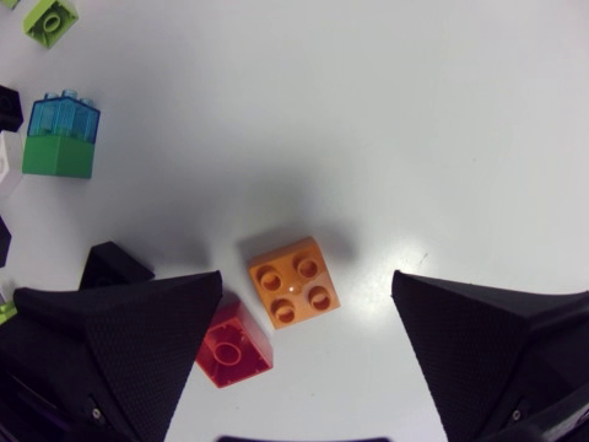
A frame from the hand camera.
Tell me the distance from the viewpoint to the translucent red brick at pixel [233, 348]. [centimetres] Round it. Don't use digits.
Twelve centimetres
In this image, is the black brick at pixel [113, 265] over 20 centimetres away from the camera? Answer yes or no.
No
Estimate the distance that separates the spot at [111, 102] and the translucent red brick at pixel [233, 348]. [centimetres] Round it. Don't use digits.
Fourteen centimetres
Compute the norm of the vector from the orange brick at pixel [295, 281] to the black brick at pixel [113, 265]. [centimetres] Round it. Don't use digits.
Eight centimetres
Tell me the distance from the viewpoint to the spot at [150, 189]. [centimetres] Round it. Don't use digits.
Thirteen centimetres
